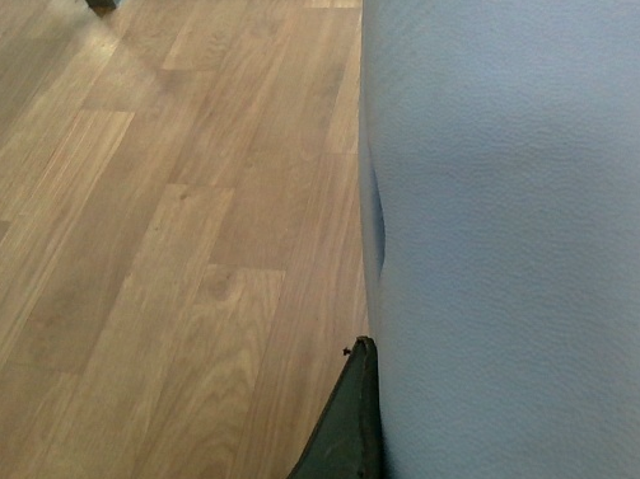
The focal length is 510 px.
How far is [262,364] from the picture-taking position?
1.813 feet

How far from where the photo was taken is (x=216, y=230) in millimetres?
671

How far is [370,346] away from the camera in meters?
0.09

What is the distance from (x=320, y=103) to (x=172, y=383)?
1.460 feet

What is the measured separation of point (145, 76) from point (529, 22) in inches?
35.69

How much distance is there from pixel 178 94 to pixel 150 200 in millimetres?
212

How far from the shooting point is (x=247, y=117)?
0.78 meters

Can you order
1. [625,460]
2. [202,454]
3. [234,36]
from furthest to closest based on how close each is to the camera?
1. [234,36]
2. [202,454]
3. [625,460]

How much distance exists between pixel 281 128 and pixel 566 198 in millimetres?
712

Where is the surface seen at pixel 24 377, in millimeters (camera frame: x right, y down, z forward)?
(-349, 164, 607)

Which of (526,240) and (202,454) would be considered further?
(202,454)

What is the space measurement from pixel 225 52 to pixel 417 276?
88.0 cm

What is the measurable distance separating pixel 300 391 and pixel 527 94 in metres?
0.50

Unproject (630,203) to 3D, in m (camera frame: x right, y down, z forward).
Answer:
(0.039, -0.005, 0.062)

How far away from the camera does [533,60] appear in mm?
65

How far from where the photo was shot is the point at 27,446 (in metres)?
0.56

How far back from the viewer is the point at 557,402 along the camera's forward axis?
0.206 feet

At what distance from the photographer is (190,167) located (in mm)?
746

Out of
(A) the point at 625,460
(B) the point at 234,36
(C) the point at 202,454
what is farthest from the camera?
(B) the point at 234,36

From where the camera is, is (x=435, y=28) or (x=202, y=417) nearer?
(x=435, y=28)

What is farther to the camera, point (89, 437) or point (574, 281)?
point (89, 437)

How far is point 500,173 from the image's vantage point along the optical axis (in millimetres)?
65

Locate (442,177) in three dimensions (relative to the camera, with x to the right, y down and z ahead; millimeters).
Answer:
(16, -8, 67)
